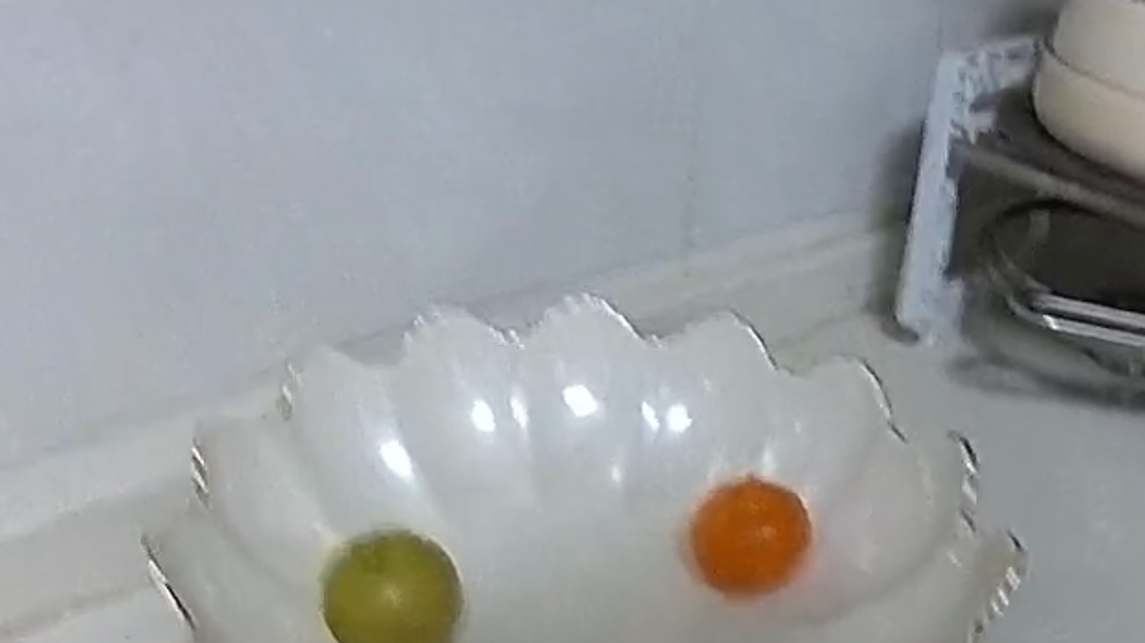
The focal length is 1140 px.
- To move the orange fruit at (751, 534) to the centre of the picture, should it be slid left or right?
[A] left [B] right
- A
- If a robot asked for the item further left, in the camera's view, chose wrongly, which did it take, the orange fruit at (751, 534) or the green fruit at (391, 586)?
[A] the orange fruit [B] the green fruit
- A
